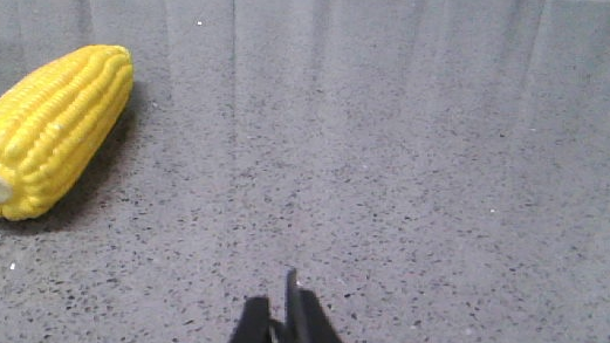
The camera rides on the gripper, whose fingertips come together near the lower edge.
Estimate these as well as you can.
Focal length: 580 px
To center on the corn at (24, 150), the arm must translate left.
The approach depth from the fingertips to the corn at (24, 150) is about 13 cm.
